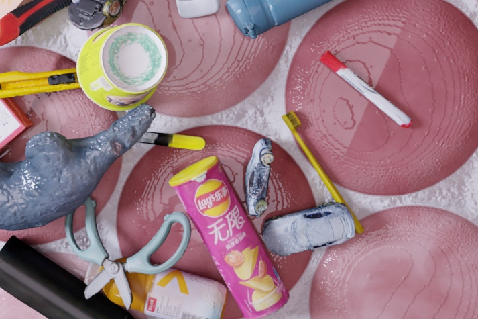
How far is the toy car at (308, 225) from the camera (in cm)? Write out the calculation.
Edges: (263, 240), (353, 218)
Real span across the line of sight ≈ 12.3 cm
Apparent span = √((353 - 263)² + (240 - 218)²) = 93 px
Focal length ≈ 620 px
Distance = focal length × real span / apparent span = 620 × 12.3 / 93 = 82.0 cm
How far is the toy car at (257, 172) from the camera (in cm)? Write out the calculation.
Edges: (264, 137), (253, 217)
Real span across the line of sight ≈ 10.6 cm
Apparent span = √((264 - 253)² + (217 - 137)²) = 81 px
Distance = focal length × real span / apparent span = 620 × 10.6 / 81 = 81.1 cm
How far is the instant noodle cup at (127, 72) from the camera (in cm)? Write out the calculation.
Edges: (75, 68), (167, 68)
Real span across the line of sight ≈ 11.2 cm
Apparent span = 167 - 75 = 92 px
Distance = focal length × real span / apparent span = 620 × 11.2 / 92 = 75.5 cm
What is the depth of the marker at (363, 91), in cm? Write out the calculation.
Edges: (322, 54), (409, 126)
Real span across the line of sight ≈ 14.7 cm
Apparent span = √((409 - 322)² + (126 - 54)²) = 113 px
Distance = focal length × real span / apparent span = 620 × 14.7 / 113 = 80.7 cm
